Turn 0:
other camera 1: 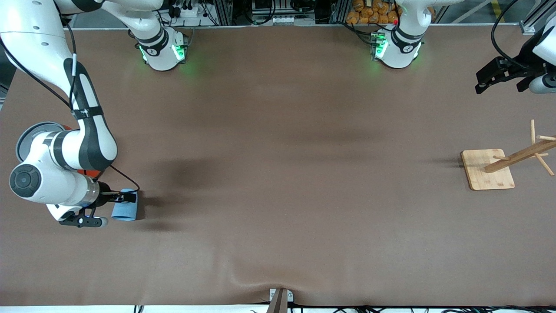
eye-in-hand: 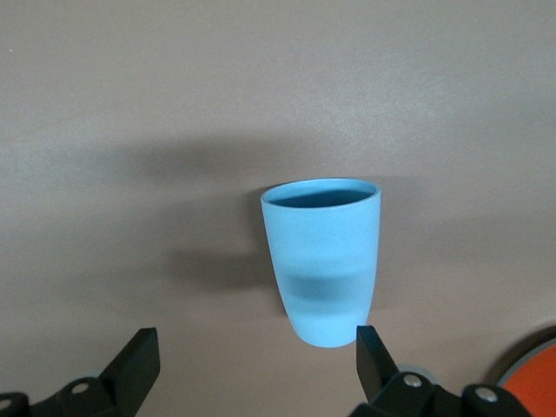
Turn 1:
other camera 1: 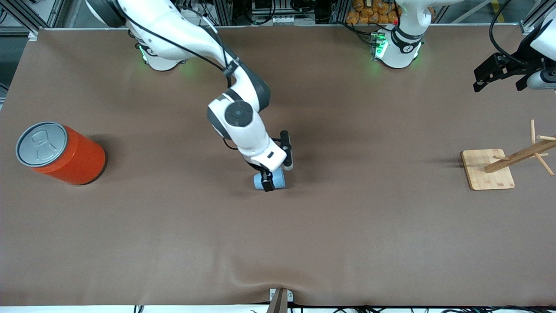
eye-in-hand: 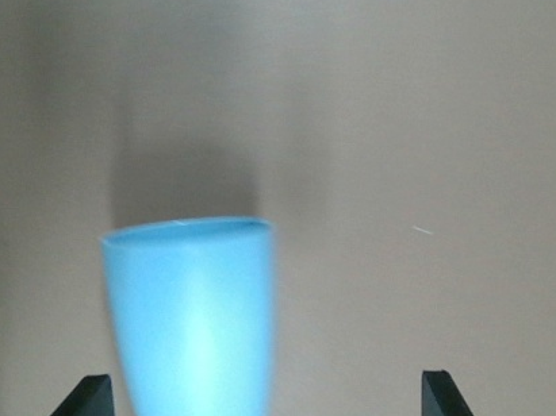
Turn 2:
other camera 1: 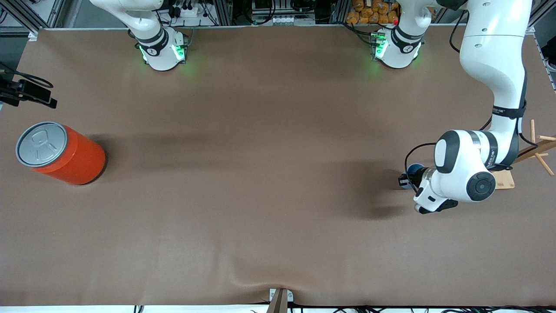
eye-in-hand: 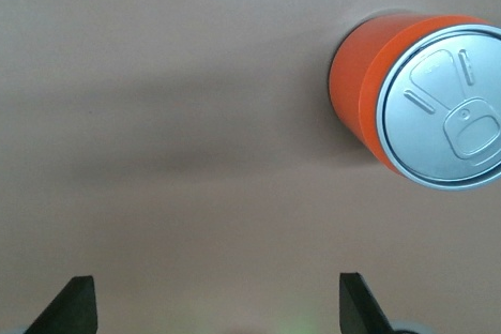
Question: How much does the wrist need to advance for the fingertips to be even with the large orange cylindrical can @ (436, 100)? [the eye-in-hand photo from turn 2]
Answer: 24cm

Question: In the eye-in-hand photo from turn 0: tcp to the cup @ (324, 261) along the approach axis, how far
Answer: 4cm

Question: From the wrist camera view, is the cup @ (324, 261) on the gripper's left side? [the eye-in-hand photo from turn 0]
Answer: no

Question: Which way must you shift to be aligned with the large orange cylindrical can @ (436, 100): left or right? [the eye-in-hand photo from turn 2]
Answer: right

